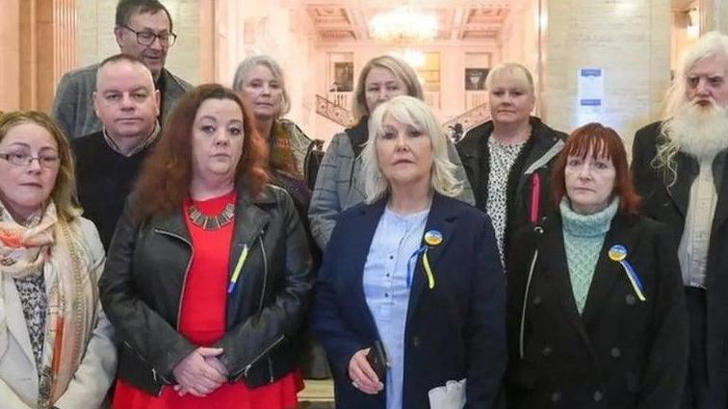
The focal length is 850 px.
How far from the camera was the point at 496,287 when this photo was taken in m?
2.95

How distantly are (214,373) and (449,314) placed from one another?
825 mm

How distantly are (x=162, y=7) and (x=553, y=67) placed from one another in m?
5.45

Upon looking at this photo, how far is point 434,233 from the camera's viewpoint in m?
2.97

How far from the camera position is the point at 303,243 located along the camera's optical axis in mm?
3152

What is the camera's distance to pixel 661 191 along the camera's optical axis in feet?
12.6

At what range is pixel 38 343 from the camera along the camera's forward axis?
2955 millimetres

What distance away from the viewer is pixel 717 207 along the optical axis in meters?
3.68

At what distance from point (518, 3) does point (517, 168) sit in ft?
49.8

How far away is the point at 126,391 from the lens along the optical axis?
10.1ft

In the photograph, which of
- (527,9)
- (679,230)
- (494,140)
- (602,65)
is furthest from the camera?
(527,9)

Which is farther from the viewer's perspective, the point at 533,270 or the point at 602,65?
the point at 602,65

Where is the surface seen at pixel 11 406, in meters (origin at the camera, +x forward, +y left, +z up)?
(2.84, 1.19, -0.68)

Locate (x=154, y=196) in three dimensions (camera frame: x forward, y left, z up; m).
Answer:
(3.03, 0.75, 0.03)

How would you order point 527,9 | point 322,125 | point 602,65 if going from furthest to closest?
point 322,125 → point 527,9 → point 602,65

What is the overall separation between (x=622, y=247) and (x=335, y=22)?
67.4 ft

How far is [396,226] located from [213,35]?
7231 mm

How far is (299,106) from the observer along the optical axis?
2117 cm

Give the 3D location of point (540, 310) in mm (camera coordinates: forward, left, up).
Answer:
(3133, -655, -393)

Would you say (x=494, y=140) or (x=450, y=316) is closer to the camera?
(x=450, y=316)

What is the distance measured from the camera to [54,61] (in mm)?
10148

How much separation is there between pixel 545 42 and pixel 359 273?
6565 mm

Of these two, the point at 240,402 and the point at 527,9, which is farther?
the point at 527,9
